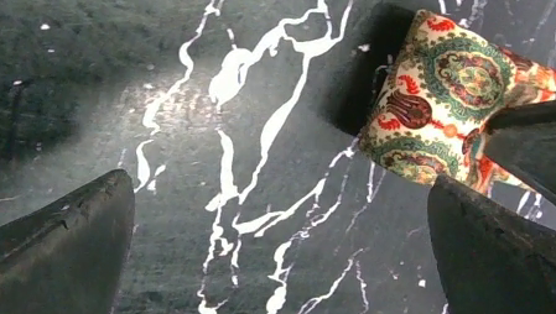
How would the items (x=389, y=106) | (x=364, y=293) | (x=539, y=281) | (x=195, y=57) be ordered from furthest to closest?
(x=364, y=293) > (x=389, y=106) > (x=195, y=57) > (x=539, y=281)

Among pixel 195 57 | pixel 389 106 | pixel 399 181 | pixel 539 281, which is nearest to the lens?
pixel 539 281

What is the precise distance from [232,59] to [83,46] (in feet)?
0.16

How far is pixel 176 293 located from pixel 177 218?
0.112 feet

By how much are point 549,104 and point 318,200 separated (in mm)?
102

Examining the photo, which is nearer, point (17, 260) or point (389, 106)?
point (17, 260)

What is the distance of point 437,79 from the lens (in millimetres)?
190

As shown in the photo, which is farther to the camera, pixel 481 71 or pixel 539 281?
pixel 481 71

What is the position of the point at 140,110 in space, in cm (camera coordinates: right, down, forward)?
(-4.4, -1.5, 17.1)

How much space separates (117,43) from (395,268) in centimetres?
18.7

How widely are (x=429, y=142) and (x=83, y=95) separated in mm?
117

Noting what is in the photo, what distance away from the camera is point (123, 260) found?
0.469 ft

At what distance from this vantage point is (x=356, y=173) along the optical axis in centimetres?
23.5

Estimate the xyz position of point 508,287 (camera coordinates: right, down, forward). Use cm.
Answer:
(4.1, 2.3, 9.7)

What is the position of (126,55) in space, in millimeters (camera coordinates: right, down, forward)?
(-46, -31, 161)

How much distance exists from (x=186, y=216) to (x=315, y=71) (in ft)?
0.24

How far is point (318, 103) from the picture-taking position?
0.678ft

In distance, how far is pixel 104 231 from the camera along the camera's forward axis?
128 mm

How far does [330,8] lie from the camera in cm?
19.0

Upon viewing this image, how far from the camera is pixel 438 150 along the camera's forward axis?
0.628 ft

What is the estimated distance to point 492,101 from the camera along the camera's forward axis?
19.7 centimetres

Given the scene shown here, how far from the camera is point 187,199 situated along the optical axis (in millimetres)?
195

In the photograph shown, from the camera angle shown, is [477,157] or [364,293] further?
[364,293]
